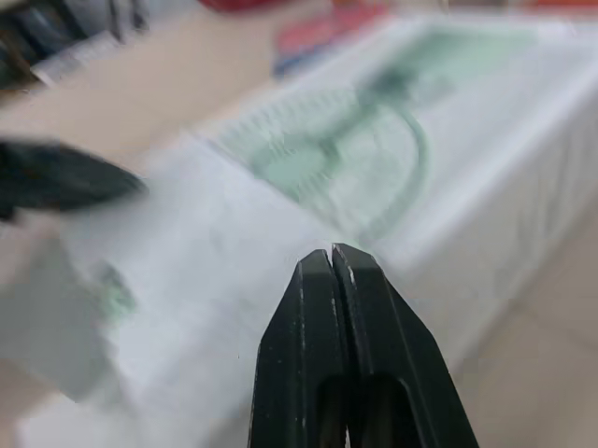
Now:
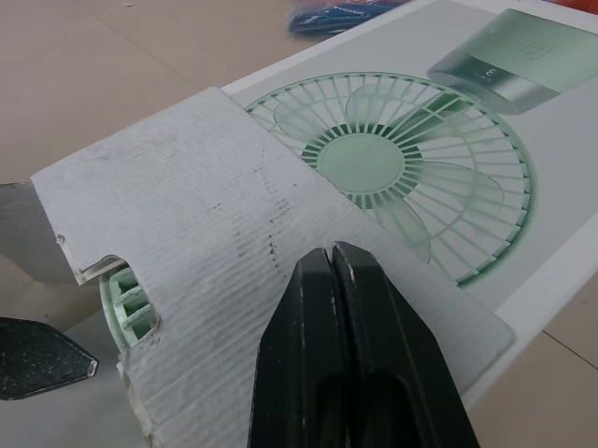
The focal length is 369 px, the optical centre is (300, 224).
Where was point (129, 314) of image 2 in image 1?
moved
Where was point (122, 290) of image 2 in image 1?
moved
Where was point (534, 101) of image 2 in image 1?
[437, 95]
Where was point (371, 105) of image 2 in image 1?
[304, 119]
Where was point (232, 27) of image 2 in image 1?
[224, 78]
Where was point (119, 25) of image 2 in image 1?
[131, 91]
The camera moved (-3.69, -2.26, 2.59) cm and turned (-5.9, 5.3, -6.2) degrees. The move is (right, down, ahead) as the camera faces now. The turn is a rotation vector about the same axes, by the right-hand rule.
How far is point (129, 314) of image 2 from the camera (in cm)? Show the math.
Same point in image 1: it moved, so can't triangulate
Estimated depth ≈ 10.7 cm
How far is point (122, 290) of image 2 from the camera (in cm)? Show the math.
Same point in image 1: it moved, so can't triangulate
Estimated depth ≈ 11.2 cm
